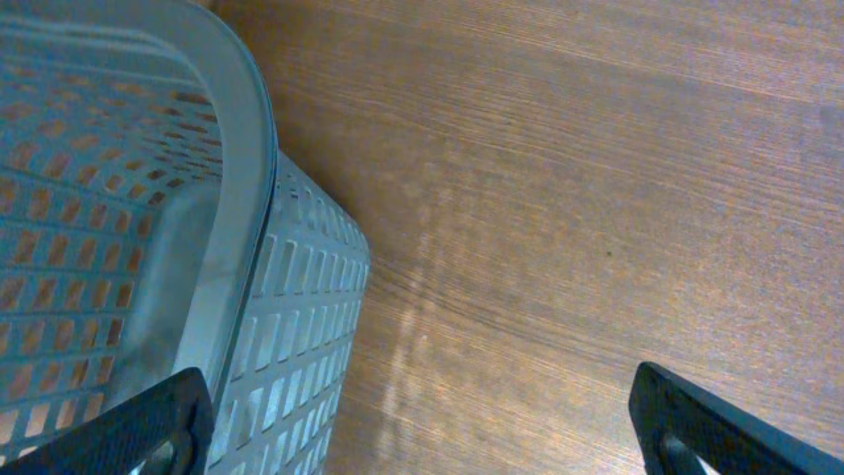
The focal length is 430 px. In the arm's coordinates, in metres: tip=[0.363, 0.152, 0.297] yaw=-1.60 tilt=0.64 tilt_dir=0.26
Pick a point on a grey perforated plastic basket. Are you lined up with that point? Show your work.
Grey perforated plastic basket: at (162, 211)
Going straight down, the gripper lands at: (491, 327)
Error right in the picture ≈ -0.331 m
Error up in the picture ≈ 0.110 m
Picture right, in the arm's axes = (cos(yaw), sin(yaw)) = (cos(-1.60), sin(-1.60)) = (-0.029, -1.000)
Picture up, in the arm's axes = (-sin(yaw), cos(yaw)) = (1.000, -0.029)
Move = error right × picture right + error up × picture up = -0.331 × (-0.029, -1.000) + 0.110 × (1.000, -0.029) = (0.120, 0.328) m
New position = tip + move = (0.363, 0.152) + (0.120, 0.328) = (0.483, 0.480) m
Length of the move = √(0.120² + 0.328²) = 0.349 m
Lined up (within 0.02 m)? 0.349 ≥ 0.02, so no
